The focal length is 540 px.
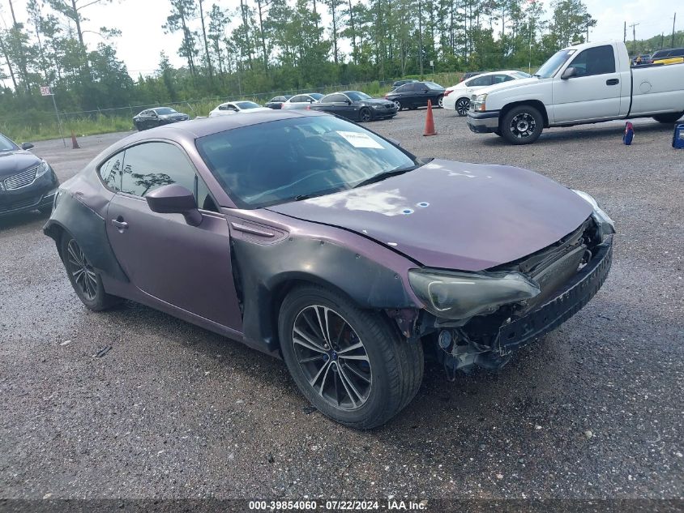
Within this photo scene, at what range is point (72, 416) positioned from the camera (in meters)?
3.22

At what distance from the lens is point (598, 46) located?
10.6 metres

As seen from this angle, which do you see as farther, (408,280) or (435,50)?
(435,50)

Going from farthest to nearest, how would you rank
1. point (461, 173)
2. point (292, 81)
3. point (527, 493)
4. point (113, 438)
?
point (292, 81) → point (461, 173) → point (113, 438) → point (527, 493)

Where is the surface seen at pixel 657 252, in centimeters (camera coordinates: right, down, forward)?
(281, -4, 483)

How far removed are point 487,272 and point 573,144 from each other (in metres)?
9.80

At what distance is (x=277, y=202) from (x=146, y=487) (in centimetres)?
162

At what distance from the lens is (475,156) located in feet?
35.2

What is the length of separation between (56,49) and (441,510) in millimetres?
66881

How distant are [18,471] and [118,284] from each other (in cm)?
163

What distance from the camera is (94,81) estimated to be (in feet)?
185

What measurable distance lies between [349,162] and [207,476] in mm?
2121

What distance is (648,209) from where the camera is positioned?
6140 millimetres

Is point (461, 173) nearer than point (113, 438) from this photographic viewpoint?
No

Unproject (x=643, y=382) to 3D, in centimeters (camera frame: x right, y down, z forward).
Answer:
(164, 68, 294)

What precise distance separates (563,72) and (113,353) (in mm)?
10052

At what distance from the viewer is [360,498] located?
2.36 metres

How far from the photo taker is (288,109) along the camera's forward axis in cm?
443

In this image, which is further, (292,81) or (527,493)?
(292,81)

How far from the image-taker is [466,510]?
223 cm

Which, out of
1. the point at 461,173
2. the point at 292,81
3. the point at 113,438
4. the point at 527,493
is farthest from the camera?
the point at 292,81

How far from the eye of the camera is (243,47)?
219 feet

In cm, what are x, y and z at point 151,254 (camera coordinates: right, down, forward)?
(-128, -1, 362)
